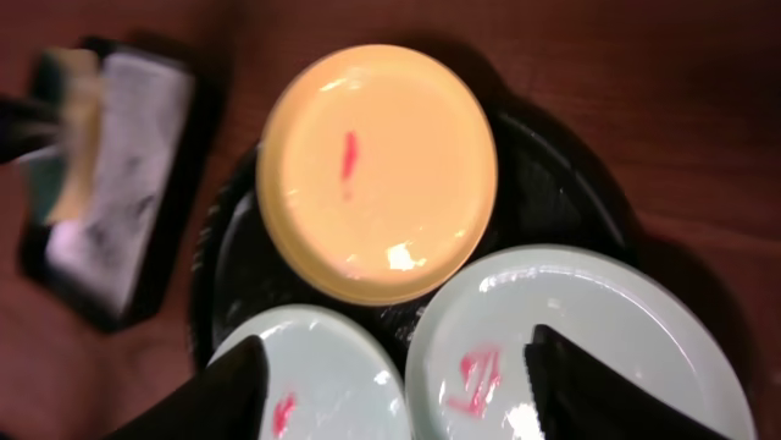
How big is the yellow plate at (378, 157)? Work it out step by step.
True size: about 18.5 cm
Edges: (376, 45), (376, 304)
Size in the image = 304 - 45 = 259 px
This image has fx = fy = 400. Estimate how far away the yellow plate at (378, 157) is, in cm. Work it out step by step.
Distance from the camera = focal length * true size / size in the image = 400 * 18.5 / 259 = 28.6 cm
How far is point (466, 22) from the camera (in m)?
0.295
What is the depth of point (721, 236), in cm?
23.1
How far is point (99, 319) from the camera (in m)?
0.390
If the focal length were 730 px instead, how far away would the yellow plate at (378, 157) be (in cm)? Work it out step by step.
Distance from the camera = focal length * true size / size in the image = 730 * 18.5 / 259 = 52.1 cm
